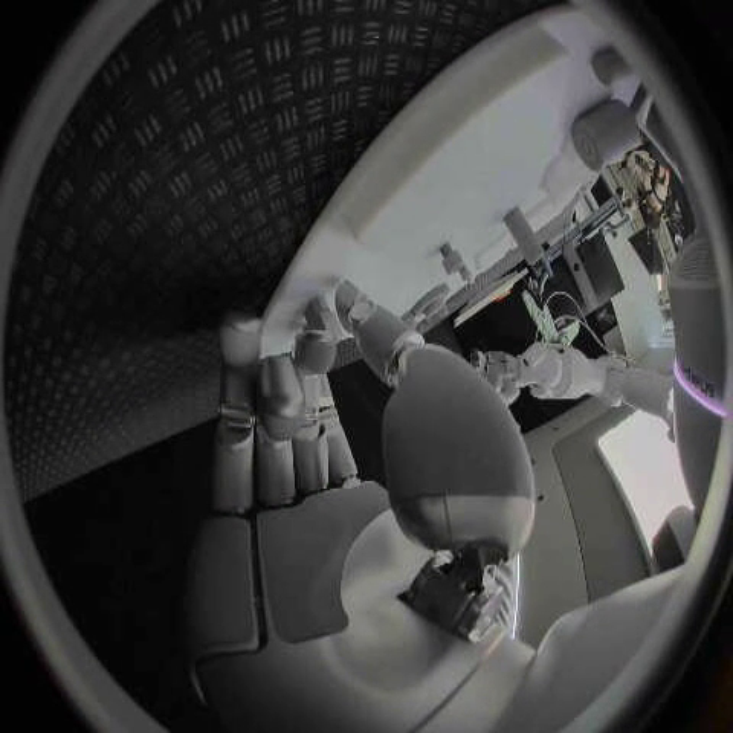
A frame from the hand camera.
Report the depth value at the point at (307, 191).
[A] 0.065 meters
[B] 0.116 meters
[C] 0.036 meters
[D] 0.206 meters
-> [A] 0.065 meters
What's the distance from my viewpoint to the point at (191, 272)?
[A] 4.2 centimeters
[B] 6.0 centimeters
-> [B] 6.0 centimeters
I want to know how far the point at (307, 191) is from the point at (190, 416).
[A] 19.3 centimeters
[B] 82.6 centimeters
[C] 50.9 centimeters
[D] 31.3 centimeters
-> [A] 19.3 centimeters
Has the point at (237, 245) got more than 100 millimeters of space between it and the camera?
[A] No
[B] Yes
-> [A] No
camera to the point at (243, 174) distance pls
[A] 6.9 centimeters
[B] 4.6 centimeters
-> [B] 4.6 centimeters
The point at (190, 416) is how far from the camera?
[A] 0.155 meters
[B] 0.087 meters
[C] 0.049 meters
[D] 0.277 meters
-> [A] 0.155 meters
